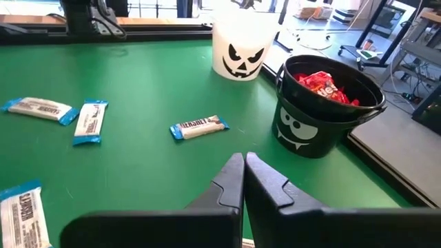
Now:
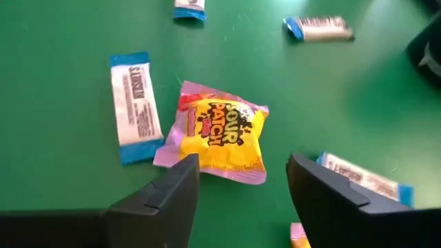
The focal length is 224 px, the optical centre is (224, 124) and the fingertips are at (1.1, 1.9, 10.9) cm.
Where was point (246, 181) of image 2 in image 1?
out of view
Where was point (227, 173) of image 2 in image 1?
out of view
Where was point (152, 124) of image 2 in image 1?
[40, 238]
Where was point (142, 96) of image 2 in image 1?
[31, 217]
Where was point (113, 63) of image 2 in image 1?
[3, 197]
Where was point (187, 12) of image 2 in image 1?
[84, 138]
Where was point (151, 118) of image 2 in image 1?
[39, 233]
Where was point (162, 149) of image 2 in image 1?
out of view
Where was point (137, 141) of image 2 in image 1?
out of view
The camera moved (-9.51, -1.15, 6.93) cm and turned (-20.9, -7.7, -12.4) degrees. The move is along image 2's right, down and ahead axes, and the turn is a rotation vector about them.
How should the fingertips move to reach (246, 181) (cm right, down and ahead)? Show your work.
Match in image 1: out of view, so can't triangulate
Estimated depth ~ 15.1 cm
Right of the camera = (x - centre x) * depth / focal length = (246 - 224) * 15.1 / 224 = 1.5 cm
Down from the camera = (y - centre y) * depth / focal length = (181 - 124) * 15.1 / 224 = 3.8 cm
From the fingertips = (right, down, depth) - fingertips = (1.5, 3.8, 15.1) - (1.1, 1.9, 10.9) = (0.4, 1.9, 4.2) cm
Between the fingers? no
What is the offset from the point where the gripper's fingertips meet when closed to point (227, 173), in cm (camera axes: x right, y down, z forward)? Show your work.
Match in image 1: out of view, so can't triangulate
Estimated depth ~ 15.0 cm
Right of the camera = (x - centre x) * depth / focal length = (227 - 224) * 15.0 / 224 = 0.2 cm
Down from the camera = (y - centre y) * depth / focal length = (173 - 124) * 15.0 / 224 = 3.3 cm
From the fingertips = (right, down, depth) - fingertips = (0.2, 3.3, 15.0) - (1.1, 1.9, 10.9) = (-0.9, 1.4, 4.1) cm
Between the fingers? no
